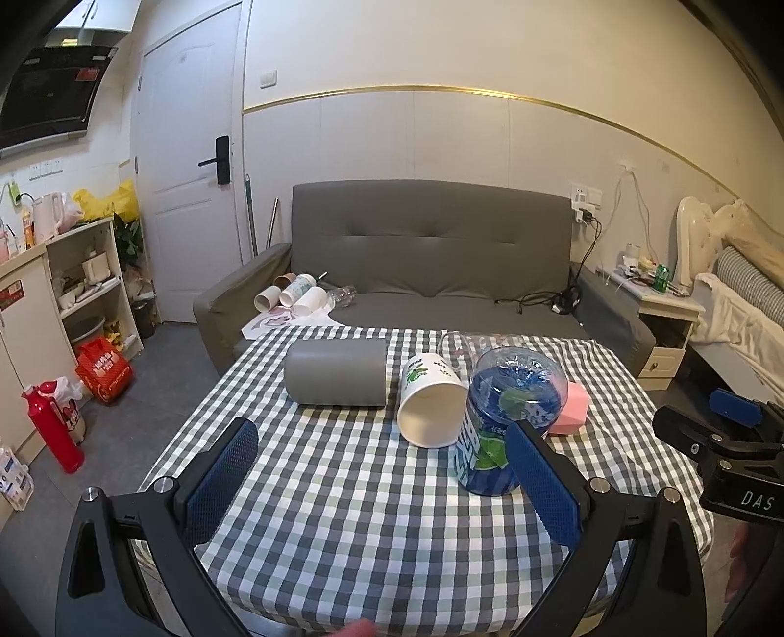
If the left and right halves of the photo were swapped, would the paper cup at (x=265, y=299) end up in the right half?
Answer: yes
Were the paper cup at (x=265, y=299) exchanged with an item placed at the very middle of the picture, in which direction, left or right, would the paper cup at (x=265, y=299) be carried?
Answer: right
